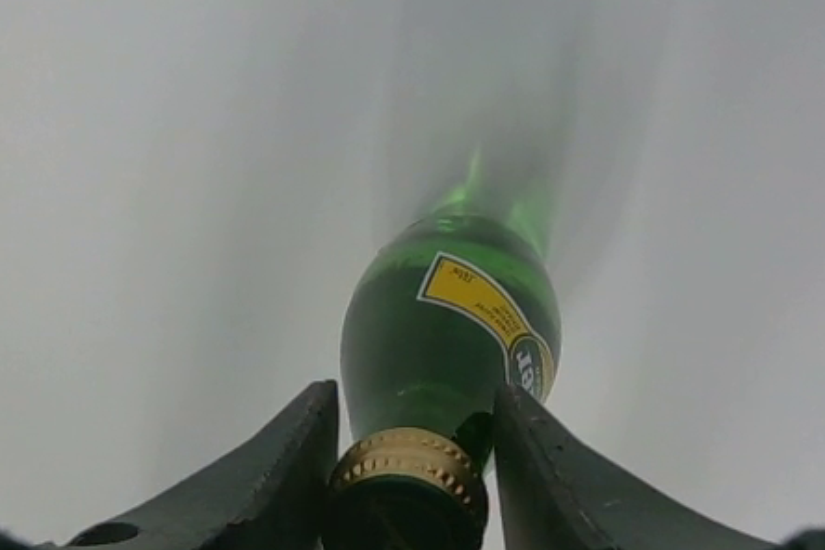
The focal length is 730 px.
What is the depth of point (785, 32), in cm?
26.2
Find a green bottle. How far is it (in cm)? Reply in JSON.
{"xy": [452, 320], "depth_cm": 17.4}
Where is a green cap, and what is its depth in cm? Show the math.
Position in the image: (405, 506)
Edges: (327, 499), (481, 535)
Span in the image = √((481 − 327)² + (535 − 499)²) = 158 px
Physical span ≈ 2.6 cm
Depth = focal length × physical span ÷ span in the image = 730 × 2.6 ÷ 158 = 12.0 cm
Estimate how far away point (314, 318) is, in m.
0.31
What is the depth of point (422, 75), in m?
0.28
